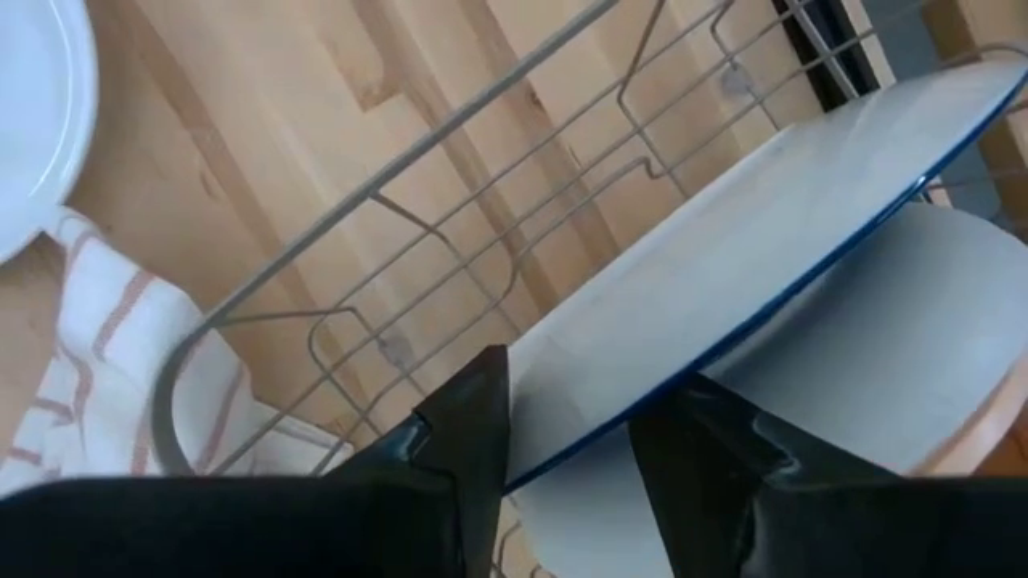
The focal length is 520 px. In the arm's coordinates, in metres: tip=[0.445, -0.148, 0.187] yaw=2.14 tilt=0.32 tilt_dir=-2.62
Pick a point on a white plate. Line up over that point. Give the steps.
White plate: pixel (48, 50)
Spot straight below the gripper: (526, 306)
Error right in the image: about -0.250 m
Error up in the image: about 0.134 m
Image right, in the arm's axes = (cos(yaw), sin(yaw)) = (cos(2.14), sin(2.14)) = (-0.539, 0.842)
Image up, in the arm's axes = (-sin(yaw), cos(yaw)) = (-0.842, -0.539)
Move = error right * image right + error up * image up = -0.250 * (-0.539, 0.842) + 0.134 * (-0.842, -0.539) = (0.022, -0.283) m
Target = tip + move = (0.445, -0.148) + (0.022, -0.283) = (0.467, -0.431) m
Distance to move = sqrt(0.022^2 + (-0.283)^2) = 0.284 m
Lined up before the move (within 0.02 m)? 0.284 >= 0.02, so no
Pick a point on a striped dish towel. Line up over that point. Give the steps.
Striped dish towel: pixel (130, 313)
Spot straight below the gripper: (526, 306)
Error right in the image: about -0.164 m
Error up in the image: about 0.003 m
Image right, in the arm's axes = (cos(yaw), sin(yaw)) = (cos(2.14), sin(2.14)) = (-0.539, 0.842)
Image up, in the arm's axes = (-sin(yaw), cos(yaw)) = (-0.842, -0.539)
Move = error right * image right + error up * image up = -0.164 * (-0.539, 0.842) + 0.003 * (-0.842, -0.539) = (0.086, -0.140) m
Target = tip + move = (0.445, -0.148) + (0.086, -0.140) = (0.531, -0.288) m
Distance to move = sqrt(0.086^2 + (-0.140)^2) = 0.164 m
Lined up before the move (within 0.02 m)? 0.164 >= 0.02, so no
